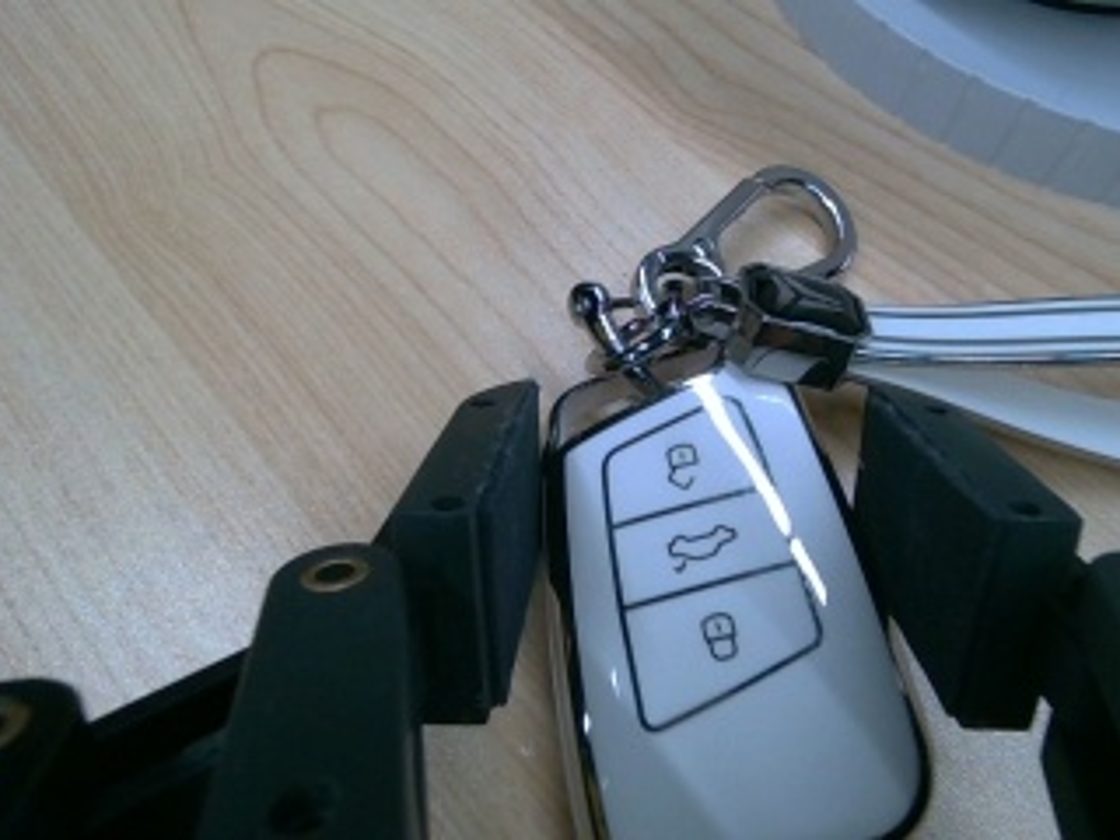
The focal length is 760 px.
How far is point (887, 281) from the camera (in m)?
0.130
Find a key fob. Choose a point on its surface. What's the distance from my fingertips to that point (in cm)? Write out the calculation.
Where the fingertips would meet: pixel (699, 464), depth ≈ 11.2 cm
Key fob: pixel (740, 733), depth ≈ 7.6 cm
Ahead = object depth - fingertip depth = 7.6 - 11.2 = -3.6 cm
Right of the fingertips ≈ 0.1 cm
Down from the fingertips ≈ 2.5 cm
Straight-line distance = √(ahead² + right² + down²) = √((-3.6)² + 0.1² + 2.5²) = 4.4 cm
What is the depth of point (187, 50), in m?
0.150
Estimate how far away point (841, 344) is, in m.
0.092
